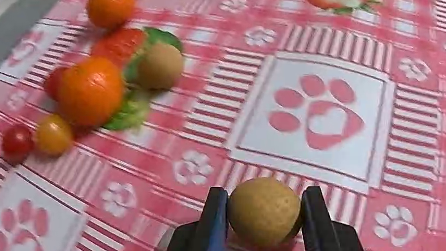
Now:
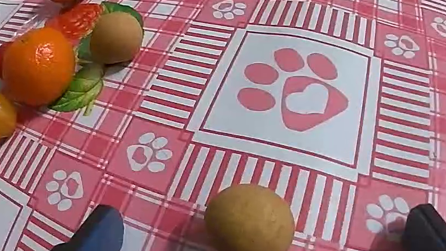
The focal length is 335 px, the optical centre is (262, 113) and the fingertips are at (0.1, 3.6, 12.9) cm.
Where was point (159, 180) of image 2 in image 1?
[201, 191]
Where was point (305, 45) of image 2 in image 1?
[327, 71]
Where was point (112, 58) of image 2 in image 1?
[158, 85]
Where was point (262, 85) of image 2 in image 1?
[289, 108]
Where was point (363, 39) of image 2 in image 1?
[380, 64]
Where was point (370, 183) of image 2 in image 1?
[379, 195]
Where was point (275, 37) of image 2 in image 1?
[301, 64]
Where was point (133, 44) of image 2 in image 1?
[176, 72]
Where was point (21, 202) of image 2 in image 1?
[78, 209]
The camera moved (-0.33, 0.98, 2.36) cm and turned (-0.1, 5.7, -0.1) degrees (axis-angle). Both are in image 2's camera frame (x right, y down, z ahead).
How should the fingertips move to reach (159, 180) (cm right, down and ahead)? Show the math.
Match in image 1: (201, 191)
Lens distortion: small
With the camera's turn undone = (201, 191) rotated by (0.1, -5.7, 0.1) degrees = (166, 192)
Shift in y = 192 - 180 = 12 px
Pixels from centre = 192 - 113 = 79 px
Depth = (focal length * move down - pixels from centre * move ahead) / shift = (335 * 0.98 - 79 * 2.36) / 12 = (328.3 - 186.44) / 12 = 141.86 / 12 = 11.8 cm
Right of the camera ~ -3.8 cm
Down from the camera ~ 2.4 cm
Offset = (right, down, depth) - fingertips = (-3.8, 2.4, 11.8) - (0.1, 3.6, 12.9) = (-3.9, -1.2, -1.1) cm
If I closed now, would that point be between the fingertips? maybe
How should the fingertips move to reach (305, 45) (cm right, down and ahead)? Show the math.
Match in image 1: (327, 71)
Lens distortion: small
With the camera's turn undone = (327, 71) rotated by (0.1, -5.7, 0.1) degrees = (293, 71)
Shift in y = 71 - 45 = 26 px
Pixels from centre = 71 - 113 = -42 px
Depth = (focal length * move down - pixels from centre * move ahead) / shift = (335 * 0.98 - (-42) * 2.36) / 26 = (328.3 - (-99.12)) / 26 = 427.42 / 26 = 16.4 cm
Right of the camera = (x - centre x) * depth / focal length = (305 - 262) * 16.4 / 335 = 2.1 cm
Down from the camera = (y - centre y) * depth / focal length = (45 - 113) * 16.4 / 335 = -3.3 cm
Offset = (right, down, depth) - fingertips = (2.1, -3.3, 16.4) - (0.1, 3.6, 12.9) = (2.0, -6.9, 3.5) cm
If I closed now, would that point be between the fingertips? no
